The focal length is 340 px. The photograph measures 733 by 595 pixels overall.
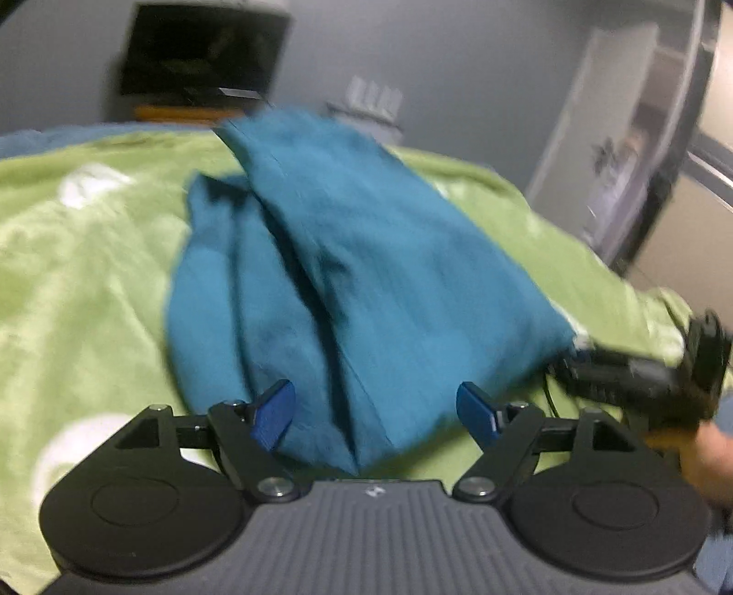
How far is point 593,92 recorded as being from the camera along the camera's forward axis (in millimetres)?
1798

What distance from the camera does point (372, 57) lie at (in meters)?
1.480

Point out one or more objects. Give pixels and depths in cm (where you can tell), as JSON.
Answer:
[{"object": "teal garment", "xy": [348, 275]}, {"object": "green blanket", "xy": [92, 284], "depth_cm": 20.4}]

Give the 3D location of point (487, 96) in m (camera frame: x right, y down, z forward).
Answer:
(0.752, -1.367, 1.842)

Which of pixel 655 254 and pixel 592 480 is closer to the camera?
pixel 592 480

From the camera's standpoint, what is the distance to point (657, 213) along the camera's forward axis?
3.829 ft

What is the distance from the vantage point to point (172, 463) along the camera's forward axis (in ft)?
0.198

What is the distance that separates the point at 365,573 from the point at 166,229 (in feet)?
1.129

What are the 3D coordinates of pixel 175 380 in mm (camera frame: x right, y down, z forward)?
(-129, 49, 191)

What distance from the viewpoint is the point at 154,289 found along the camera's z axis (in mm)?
237

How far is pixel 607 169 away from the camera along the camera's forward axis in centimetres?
169.6

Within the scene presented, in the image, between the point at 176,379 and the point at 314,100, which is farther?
the point at 314,100

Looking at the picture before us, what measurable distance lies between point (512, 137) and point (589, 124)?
2.058ft

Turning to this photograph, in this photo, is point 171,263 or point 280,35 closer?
point 171,263

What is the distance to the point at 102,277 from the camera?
0.706ft

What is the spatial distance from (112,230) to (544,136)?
2.825 m

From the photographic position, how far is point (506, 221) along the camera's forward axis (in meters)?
0.634

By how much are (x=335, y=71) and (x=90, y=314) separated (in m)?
1.770
